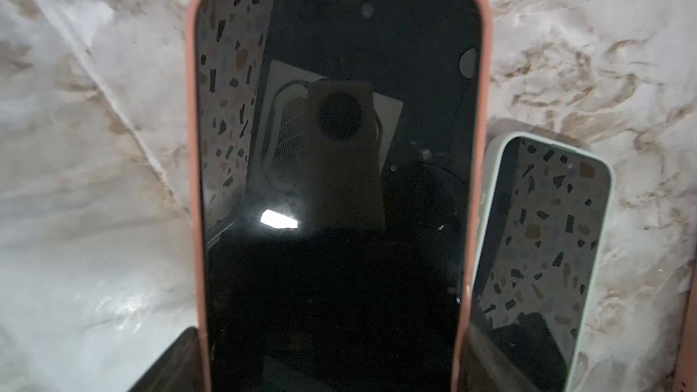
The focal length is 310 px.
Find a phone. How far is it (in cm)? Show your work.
Location: (339, 58)
Opposite edges: (192, 196), (480, 196)
Apparent size = 480 − 192 = 288 px
Physical size ≈ 7.1 cm
Depth = focal length × physical size ÷ apparent size = 310 × 7.1 ÷ 288 = 7.6 cm
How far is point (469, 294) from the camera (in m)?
0.081
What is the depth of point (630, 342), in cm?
18.6
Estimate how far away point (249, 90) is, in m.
0.075
